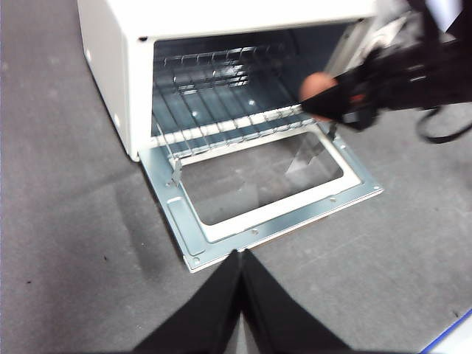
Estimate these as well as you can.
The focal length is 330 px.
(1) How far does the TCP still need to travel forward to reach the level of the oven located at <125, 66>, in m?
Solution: 0.213 meters
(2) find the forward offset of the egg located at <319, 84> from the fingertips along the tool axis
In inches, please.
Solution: 11.9 inches
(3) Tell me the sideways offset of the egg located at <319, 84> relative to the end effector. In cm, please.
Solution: 9.0 centimeters to the right
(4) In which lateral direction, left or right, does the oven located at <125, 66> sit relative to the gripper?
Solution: left
